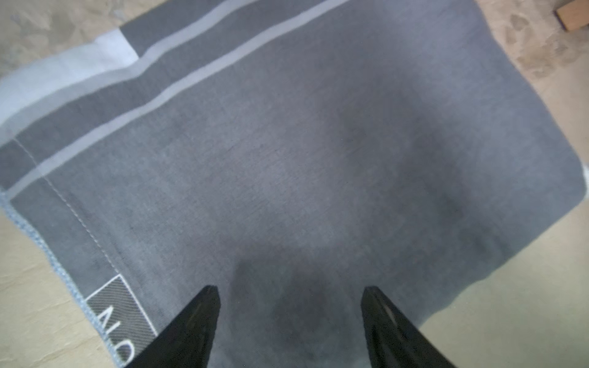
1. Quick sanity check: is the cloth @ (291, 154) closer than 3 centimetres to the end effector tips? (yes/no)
no
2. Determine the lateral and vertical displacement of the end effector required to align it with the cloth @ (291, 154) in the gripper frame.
0.1 centimetres left / 4.6 centimetres up
